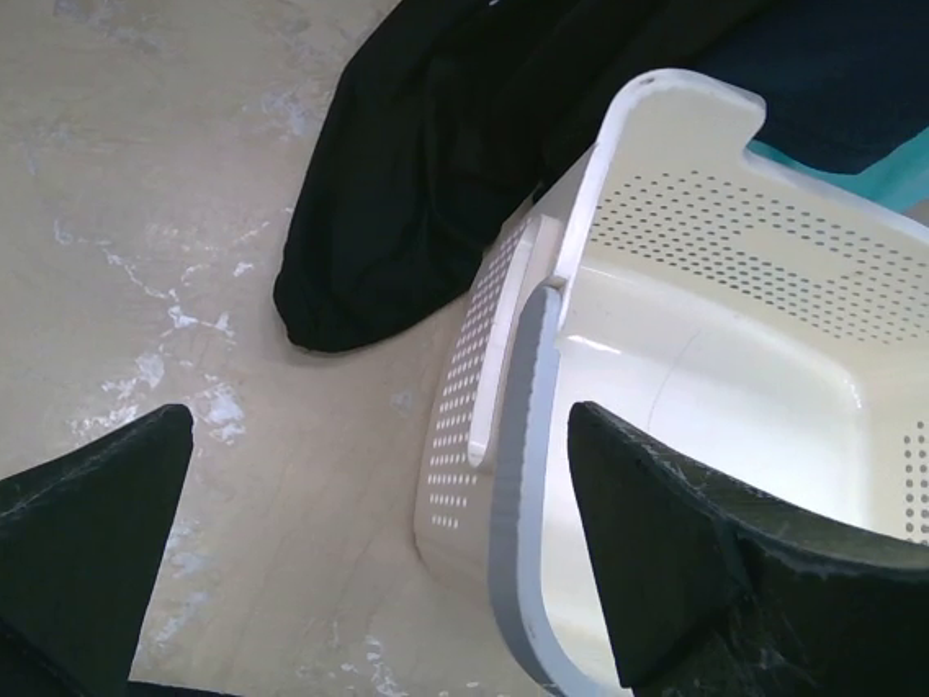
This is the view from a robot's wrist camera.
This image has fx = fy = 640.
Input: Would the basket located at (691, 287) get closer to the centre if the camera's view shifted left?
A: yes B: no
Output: B
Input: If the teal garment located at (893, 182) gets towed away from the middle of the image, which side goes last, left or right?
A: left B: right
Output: A
